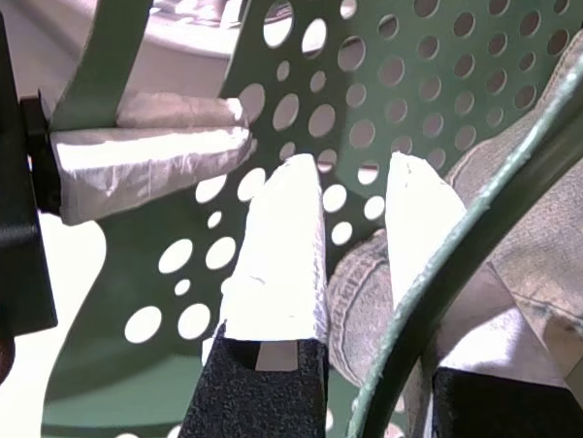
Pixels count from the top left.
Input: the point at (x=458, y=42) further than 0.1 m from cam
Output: Yes.
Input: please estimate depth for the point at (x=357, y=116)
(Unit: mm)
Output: Its depth is about 252 mm.
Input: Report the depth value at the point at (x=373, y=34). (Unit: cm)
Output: I'd estimate 23.3 cm.
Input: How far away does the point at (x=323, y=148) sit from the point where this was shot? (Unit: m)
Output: Roughly 0.256 m from the viewpoint.
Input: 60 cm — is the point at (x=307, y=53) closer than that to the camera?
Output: Yes.
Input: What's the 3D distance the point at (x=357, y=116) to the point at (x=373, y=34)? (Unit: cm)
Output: I get 3.4 cm.
